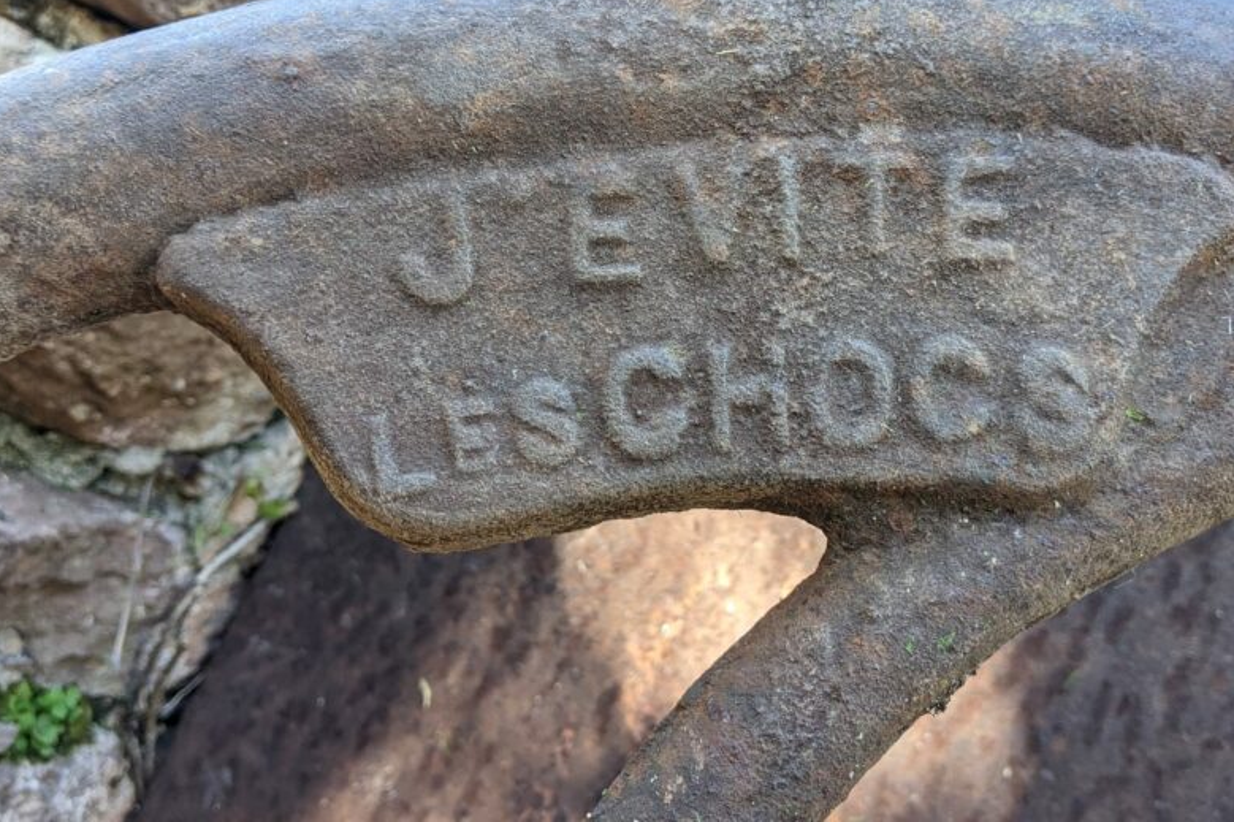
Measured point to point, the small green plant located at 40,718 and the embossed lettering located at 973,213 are 256 millimeters apart.
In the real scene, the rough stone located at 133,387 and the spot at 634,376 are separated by 170 millimeters, point to point.
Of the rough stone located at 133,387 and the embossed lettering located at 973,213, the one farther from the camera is the rough stone.
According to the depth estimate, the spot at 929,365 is 267 millimeters from the camera.
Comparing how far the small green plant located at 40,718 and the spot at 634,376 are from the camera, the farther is the small green plant located at 40,718.
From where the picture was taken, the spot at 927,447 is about 267 millimeters away.
